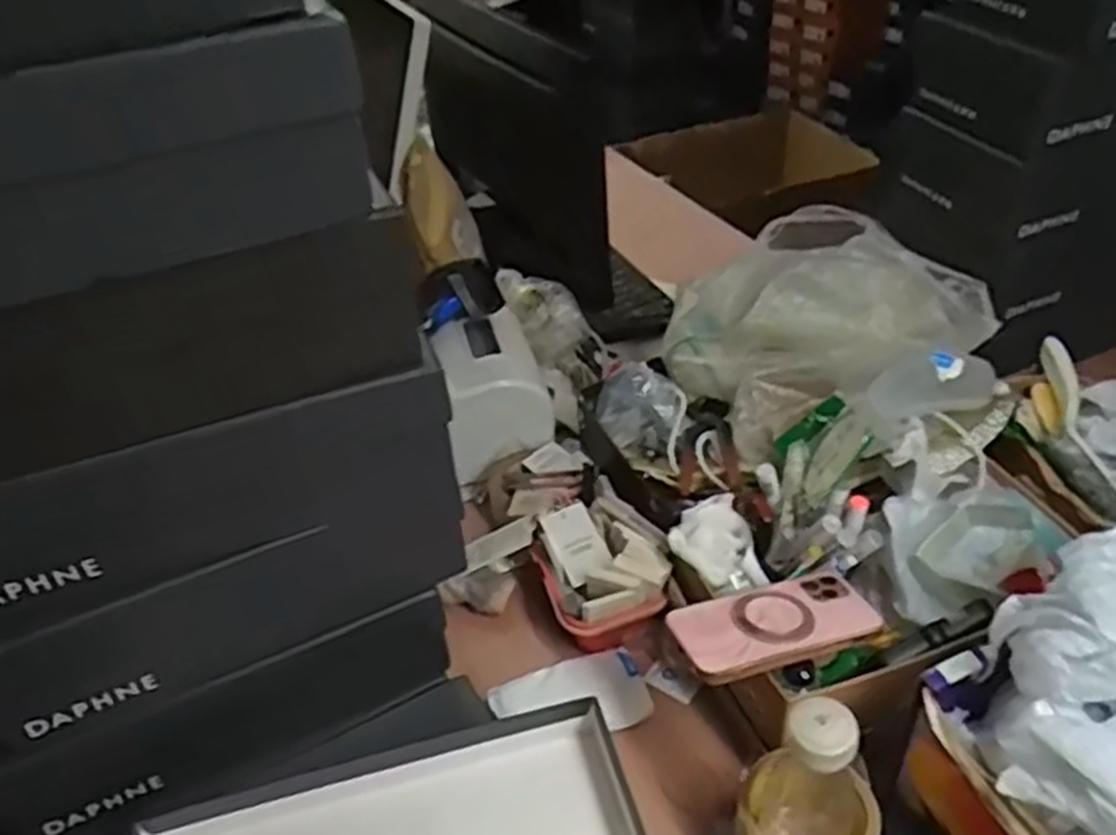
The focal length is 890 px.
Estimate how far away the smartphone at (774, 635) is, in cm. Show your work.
Edges: (682, 653), (868, 602)
Actual size across the line of sight ≈ 14.0 cm
Size in pixels = √((868 - 682)² + (653 - 602)²) = 193 px
Distance from the camera = focal length · actual size / size in pixels = 890 · 14.0 / 193 = 64.6 cm
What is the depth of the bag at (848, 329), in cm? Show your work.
Edges: (691, 397), (940, 265)
Actual size across the line of sight ≈ 27.9 cm
Size in pixels = √((940 - 691)² + (397 - 265)²) = 282 px
Distance from the camera = focal length · actual size / size in pixels = 890 · 27.9 / 282 = 88.1 cm
